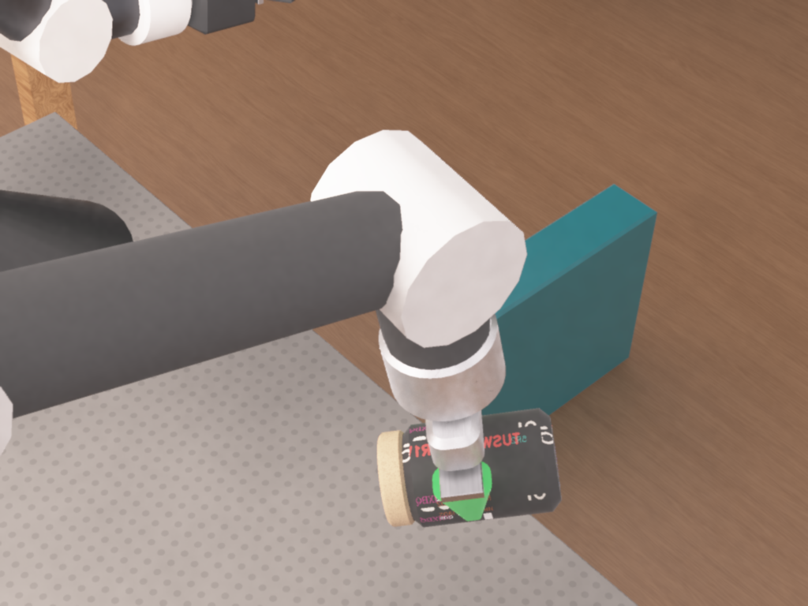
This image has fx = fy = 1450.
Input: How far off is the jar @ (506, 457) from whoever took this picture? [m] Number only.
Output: 0.85
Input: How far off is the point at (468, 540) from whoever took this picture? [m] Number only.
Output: 1.04
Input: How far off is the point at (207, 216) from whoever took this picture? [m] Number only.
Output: 2.32
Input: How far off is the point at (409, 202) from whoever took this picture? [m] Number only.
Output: 0.70
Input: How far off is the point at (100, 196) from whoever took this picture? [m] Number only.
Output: 1.29
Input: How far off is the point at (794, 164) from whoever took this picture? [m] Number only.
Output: 2.45
